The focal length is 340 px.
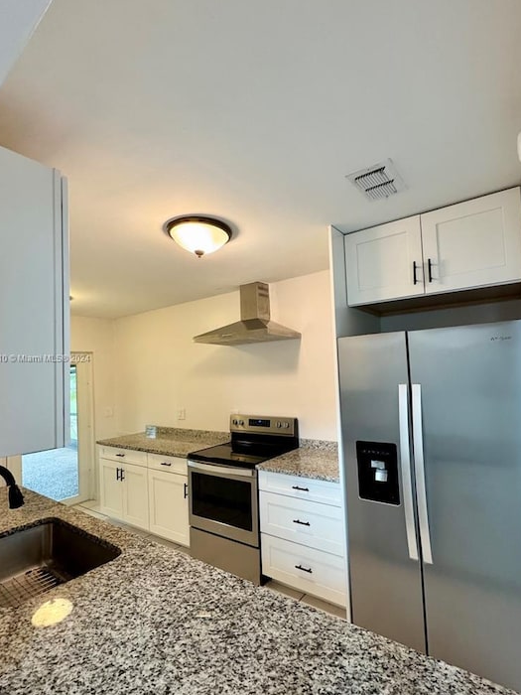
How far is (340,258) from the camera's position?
2.08 meters

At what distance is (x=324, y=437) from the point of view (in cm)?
285

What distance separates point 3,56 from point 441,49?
99 centimetres

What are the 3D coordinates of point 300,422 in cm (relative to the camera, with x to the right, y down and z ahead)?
(37, 68, 299)

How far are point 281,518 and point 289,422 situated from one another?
2.98ft

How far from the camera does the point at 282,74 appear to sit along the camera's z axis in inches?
38.3

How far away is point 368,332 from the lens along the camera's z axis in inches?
92.1

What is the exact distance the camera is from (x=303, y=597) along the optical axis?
2.26m

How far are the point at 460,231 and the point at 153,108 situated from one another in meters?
1.51

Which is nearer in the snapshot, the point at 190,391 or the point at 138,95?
the point at 138,95

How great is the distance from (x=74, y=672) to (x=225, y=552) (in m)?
2.05

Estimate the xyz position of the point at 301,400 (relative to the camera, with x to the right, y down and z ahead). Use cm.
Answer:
(38, 49, 301)

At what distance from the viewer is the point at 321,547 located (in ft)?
6.77

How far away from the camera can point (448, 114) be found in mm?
1118

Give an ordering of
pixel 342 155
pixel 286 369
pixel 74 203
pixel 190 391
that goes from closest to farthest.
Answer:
pixel 342 155
pixel 74 203
pixel 286 369
pixel 190 391

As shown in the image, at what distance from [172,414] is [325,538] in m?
2.53

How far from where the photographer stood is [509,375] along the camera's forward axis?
4.62 feet

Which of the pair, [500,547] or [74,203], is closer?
[500,547]

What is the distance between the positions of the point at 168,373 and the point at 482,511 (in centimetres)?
345

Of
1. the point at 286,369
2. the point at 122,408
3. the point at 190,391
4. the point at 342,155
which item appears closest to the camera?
the point at 342,155

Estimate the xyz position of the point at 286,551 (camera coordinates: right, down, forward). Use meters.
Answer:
(0.18, 1.38, 2.22)

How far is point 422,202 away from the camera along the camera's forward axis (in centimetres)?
170
